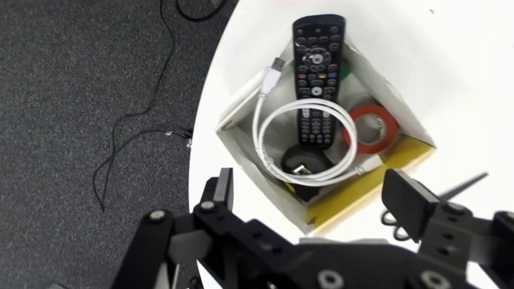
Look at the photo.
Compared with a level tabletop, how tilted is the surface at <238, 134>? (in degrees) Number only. 89
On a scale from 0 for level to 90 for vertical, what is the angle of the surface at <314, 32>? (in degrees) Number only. 34
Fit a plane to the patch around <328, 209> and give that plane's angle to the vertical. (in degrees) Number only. 1
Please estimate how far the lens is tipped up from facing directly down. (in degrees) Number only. 16
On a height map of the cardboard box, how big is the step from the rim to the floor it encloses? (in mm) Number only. 95
